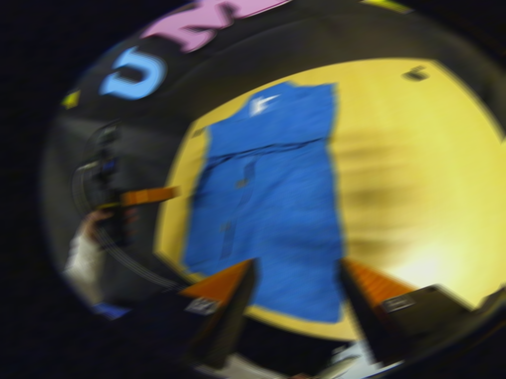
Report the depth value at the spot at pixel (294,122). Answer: ~0.339 meters
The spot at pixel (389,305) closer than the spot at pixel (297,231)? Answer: Yes
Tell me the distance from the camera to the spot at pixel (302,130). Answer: ~0.314 meters
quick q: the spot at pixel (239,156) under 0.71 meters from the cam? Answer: Yes
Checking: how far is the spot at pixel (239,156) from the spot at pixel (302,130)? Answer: ~0.177 meters
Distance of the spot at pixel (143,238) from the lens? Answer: ~0.997 meters
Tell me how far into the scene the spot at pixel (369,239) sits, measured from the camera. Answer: ~0.186 meters
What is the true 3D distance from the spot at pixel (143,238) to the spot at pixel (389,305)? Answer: ~1.328 meters
